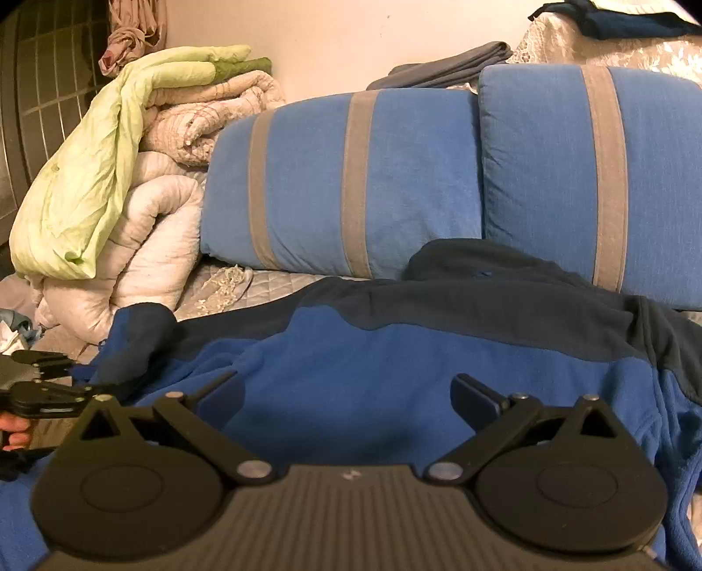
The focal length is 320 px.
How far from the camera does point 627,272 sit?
31.5 centimetres

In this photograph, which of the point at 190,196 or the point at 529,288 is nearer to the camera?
the point at 529,288

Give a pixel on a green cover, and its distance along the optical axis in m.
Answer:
(88, 176), 0.380 m

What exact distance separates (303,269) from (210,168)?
314mm

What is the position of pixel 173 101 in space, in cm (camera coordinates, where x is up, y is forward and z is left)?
(46.6, 59.8, 42.0)

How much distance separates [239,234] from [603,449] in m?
0.627

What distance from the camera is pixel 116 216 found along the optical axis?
44.8 cm

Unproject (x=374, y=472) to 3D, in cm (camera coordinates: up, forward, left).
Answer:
(-3.3, 5.6, -0.5)

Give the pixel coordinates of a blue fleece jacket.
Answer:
[395,374]

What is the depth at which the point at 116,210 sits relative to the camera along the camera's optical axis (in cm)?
44.7

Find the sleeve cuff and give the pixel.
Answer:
[141, 334]

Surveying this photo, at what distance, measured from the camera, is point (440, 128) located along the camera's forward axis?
1.403 feet

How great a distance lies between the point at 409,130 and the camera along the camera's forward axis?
441 mm

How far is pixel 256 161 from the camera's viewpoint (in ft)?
1.801

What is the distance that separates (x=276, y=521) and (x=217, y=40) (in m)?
1.350

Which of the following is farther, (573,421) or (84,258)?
(84,258)

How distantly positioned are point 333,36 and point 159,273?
0.754 m

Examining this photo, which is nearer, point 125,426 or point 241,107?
point 125,426

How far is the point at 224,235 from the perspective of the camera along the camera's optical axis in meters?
0.609

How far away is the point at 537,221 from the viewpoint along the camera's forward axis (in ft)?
1.231
